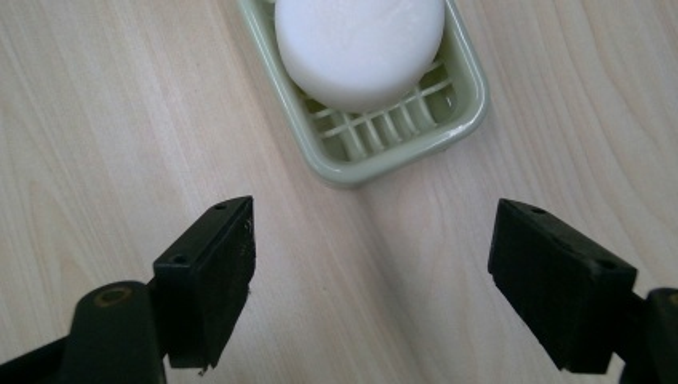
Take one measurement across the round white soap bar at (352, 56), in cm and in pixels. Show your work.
Actual size ≈ 5.7 cm
Edges: (282, 56), (434, 56)
Size in the image = 434 - 282 = 152 px
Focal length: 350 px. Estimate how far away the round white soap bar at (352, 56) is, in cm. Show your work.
Distance = focal length · actual size / size in the image = 350 · 5.7 / 152 = 13.1 cm
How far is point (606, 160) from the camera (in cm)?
17.8
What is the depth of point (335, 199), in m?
0.18
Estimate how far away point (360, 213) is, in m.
0.18
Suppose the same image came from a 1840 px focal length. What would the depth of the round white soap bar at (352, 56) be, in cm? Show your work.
Distance = focal length · actual size / size in the image = 1840 · 5.7 / 152 = 69.0 cm
